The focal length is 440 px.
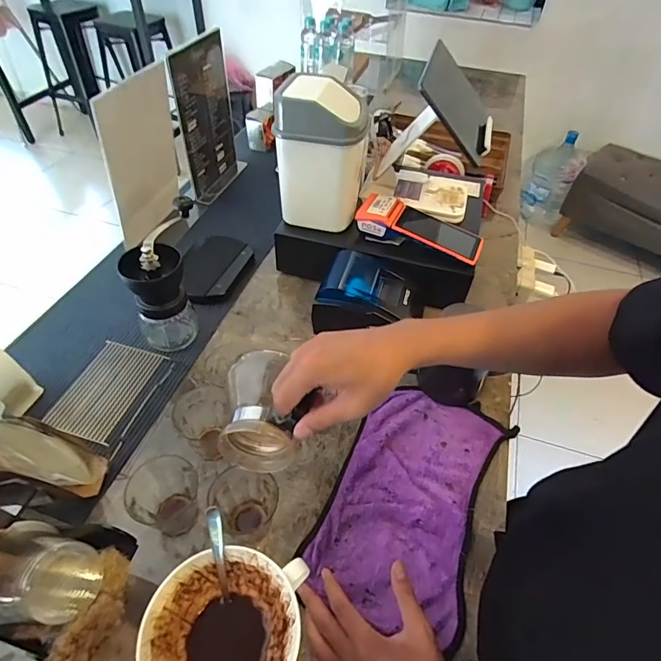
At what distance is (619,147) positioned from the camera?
2295 millimetres

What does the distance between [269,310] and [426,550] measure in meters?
0.461

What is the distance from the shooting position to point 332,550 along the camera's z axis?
0.522m

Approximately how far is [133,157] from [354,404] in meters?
0.973

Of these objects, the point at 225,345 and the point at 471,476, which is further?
the point at 225,345

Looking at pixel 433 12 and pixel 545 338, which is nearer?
pixel 545 338

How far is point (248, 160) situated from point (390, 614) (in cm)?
107.9

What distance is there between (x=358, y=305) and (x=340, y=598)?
39.4 cm

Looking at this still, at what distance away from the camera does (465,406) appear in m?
0.660

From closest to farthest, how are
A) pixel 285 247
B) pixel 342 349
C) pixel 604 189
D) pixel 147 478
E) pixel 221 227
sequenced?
pixel 342 349
pixel 147 478
pixel 285 247
pixel 221 227
pixel 604 189

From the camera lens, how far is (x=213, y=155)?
101.8cm

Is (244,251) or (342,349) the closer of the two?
(342,349)

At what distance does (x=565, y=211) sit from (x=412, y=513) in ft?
7.864

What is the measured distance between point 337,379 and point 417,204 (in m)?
0.554

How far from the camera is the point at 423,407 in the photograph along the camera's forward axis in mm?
662

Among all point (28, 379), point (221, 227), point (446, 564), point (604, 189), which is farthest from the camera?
point (604, 189)

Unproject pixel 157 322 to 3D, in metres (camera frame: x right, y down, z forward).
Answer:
(-0.266, -0.013, 0.671)

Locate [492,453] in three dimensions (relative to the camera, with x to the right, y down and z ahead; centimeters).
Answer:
(22.8, 17.4, 61.4)

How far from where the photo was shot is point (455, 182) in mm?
912

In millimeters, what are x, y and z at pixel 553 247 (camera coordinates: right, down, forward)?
(1315, -490, 2569)

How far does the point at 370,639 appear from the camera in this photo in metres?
0.419

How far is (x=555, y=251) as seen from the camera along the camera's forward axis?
2.554 metres

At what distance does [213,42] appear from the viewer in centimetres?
88.6
